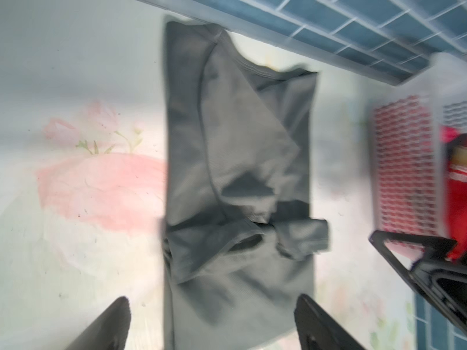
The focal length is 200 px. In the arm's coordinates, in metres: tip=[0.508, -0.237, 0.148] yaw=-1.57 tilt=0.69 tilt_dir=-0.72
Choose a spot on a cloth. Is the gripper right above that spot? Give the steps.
Cloth: pixel (242, 237)
Spot straight below the gripper: (149, 244)
Offset right in the image ≈ 0.087 m
Offset up in the image ≈ 0.006 m
Image right, in the arm's axes = (cos(yaw), sin(yaw)) = (cos(-1.57), sin(-1.57)) = (0.001, -1.000)
Image up, in the arm's axes = (-sin(yaw), cos(yaw)) = (1.000, 0.001)
Move = offset right * image right + offset up * image up = 0.087 * (0.001, -1.000) + 0.006 * (1.000, 0.001) = (0.006, -0.087) m
Target = tip + move = (0.508, -0.237) + (0.006, -0.087) = (0.514, -0.324) m
Distance to move = sqrt(0.006^2 + (-0.087)^2) = 0.087 m
Lined up (within 0.02 m)? 0.087 >= 0.02, so no
